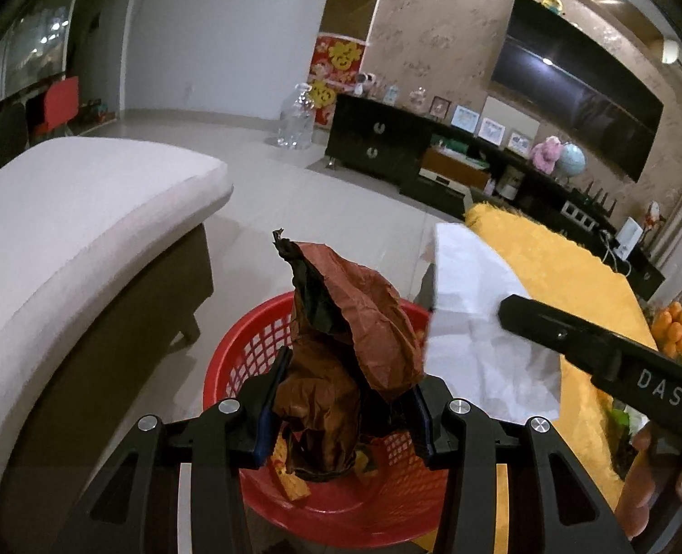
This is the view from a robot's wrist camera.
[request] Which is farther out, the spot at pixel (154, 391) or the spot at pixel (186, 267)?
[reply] the spot at pixel (154, 391)
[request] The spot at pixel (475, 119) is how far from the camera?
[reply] 44.5 inches
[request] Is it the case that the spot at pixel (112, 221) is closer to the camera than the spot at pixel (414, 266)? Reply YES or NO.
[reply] YES
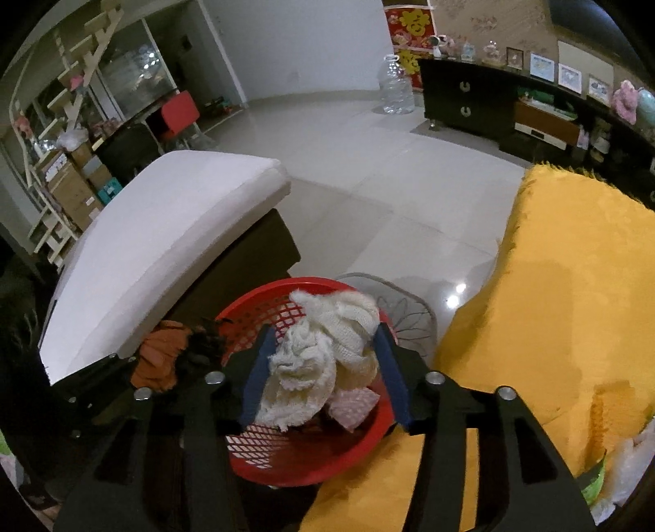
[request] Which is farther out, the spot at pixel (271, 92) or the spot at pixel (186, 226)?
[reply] the spot at pixel (271, 92)
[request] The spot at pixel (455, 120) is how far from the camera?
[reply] 40.8 inches
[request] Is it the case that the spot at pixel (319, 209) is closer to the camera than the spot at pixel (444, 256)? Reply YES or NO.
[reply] NO
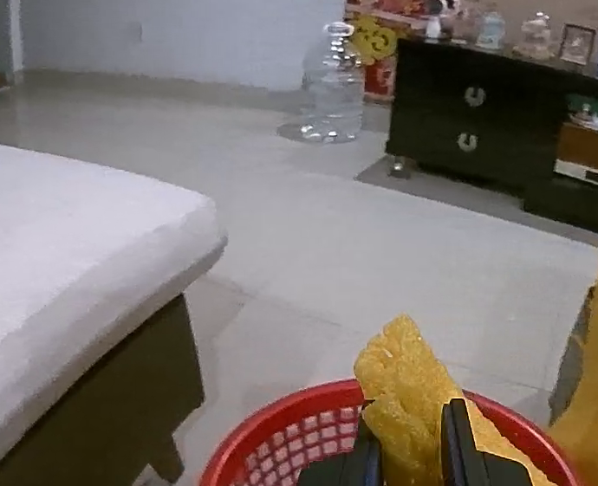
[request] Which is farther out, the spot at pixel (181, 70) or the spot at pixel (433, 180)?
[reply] the spot at pixel (181, 70)
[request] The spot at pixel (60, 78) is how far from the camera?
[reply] 118.6 inches
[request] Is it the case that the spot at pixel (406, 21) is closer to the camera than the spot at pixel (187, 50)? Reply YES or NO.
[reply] YES
